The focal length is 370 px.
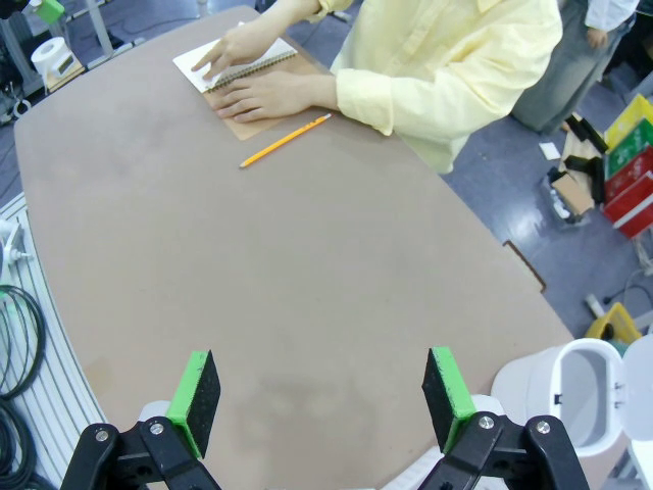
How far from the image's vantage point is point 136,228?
0.482 m

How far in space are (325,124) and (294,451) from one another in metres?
0.489

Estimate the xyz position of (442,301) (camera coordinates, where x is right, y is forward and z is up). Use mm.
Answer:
(158, 486, -64)

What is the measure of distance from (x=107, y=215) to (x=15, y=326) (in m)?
0.339

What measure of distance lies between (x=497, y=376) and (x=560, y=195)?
1579 mm

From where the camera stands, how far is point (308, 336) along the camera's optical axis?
45.0cm

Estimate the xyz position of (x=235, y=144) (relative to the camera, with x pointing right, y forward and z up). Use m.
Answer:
(-0.144, 0.553, 0.173)

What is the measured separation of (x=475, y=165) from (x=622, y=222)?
39.27 inches

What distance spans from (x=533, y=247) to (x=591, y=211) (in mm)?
590

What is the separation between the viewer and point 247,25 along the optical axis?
21.25 inches

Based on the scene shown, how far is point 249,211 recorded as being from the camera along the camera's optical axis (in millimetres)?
509

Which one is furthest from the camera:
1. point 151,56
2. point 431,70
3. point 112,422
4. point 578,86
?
point 578,86

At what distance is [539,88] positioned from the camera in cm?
164.3

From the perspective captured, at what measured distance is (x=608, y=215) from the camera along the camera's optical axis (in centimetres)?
173.9

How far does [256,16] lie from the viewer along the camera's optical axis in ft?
2.317

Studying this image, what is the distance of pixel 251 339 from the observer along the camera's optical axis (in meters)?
0.441

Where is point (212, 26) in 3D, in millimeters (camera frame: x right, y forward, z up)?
(-252, 683, 506)

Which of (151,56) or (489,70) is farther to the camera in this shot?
(151,56)

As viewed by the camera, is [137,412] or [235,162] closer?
[137,412]

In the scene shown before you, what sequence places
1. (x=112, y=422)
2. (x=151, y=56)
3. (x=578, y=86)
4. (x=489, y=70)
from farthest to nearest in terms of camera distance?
1. (x=578, y=86)
2. (x=151, y=56)
3. (x=489, y=70)
4. (x=112, y=422)

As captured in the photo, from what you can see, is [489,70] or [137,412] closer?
[137,412]

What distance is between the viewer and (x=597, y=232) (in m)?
1.705

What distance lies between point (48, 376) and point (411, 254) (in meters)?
0.656
